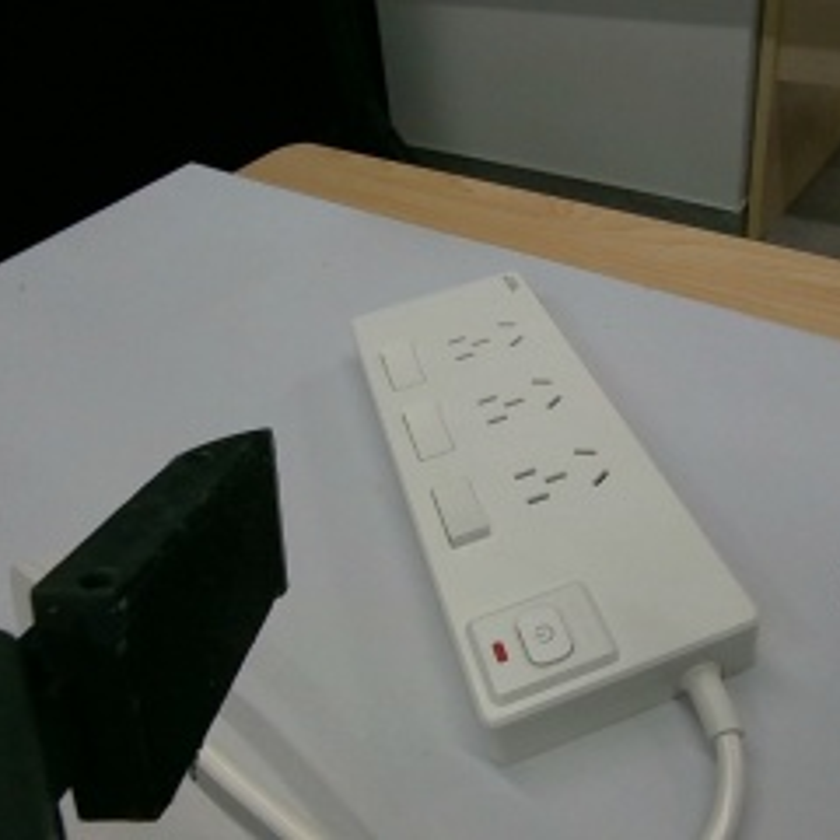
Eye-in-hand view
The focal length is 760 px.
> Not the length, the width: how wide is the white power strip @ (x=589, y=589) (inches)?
3.3
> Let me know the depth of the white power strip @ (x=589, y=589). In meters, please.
0.230
